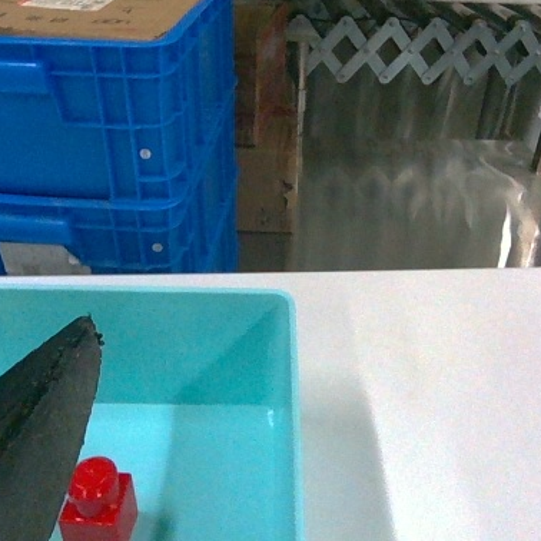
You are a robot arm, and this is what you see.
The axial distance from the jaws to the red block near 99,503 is 101mm.
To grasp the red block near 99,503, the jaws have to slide left.
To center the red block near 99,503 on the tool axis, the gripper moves 103mm to the left and 205mm down.
